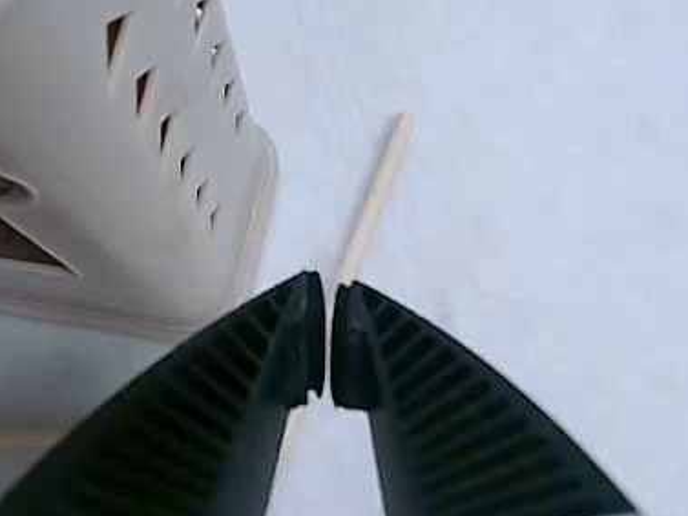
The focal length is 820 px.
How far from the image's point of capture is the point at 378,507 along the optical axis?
0.226m

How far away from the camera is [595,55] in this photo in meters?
0.261

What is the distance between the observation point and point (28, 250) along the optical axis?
7.34 inches

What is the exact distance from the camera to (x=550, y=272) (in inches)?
9.53

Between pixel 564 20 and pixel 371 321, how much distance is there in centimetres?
17.7

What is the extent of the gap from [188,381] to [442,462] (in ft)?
0.121

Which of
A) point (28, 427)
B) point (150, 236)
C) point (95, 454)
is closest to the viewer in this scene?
point (95, 454)

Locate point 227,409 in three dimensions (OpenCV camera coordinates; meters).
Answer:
(-0.015, 0.019, 0.107)

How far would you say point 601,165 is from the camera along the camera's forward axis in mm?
250

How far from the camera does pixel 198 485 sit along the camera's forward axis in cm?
9.3

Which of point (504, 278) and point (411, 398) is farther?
point (504, 278)

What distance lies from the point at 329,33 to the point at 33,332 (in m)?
0.131

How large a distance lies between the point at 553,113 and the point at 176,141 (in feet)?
0.461

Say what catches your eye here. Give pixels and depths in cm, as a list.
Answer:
- single chopstick (378,188): 25.2 cm

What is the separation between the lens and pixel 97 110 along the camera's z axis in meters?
0.124

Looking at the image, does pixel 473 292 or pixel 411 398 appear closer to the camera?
pixel 411 398

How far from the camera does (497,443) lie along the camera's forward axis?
0.322ft

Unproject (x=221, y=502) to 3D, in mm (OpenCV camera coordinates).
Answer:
(-13, 26, 91)
